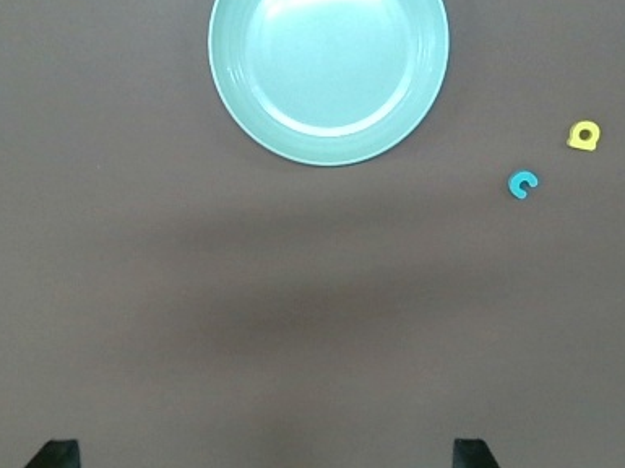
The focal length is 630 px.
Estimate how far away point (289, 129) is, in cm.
54.6
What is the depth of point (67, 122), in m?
0.56
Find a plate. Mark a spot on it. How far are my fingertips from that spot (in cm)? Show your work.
Where the fingertips would meet: at (269, 453), depth ≈ 16.4 cm
Plate: at (330, 20), depth ≈ 52.7 cm
Ahead = object depth − fingertip depth = 52.7 − 16.4 = 36.3 cm
Right of the fingertips ≈ 2.9 cm
Down from the fingertips ≈ -22.6 cm
Total distance = √(ahead² + right² + down²) = √(36.3² + 2.9² + (-22.6)²) = 42.9 cm
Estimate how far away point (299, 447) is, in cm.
63.4
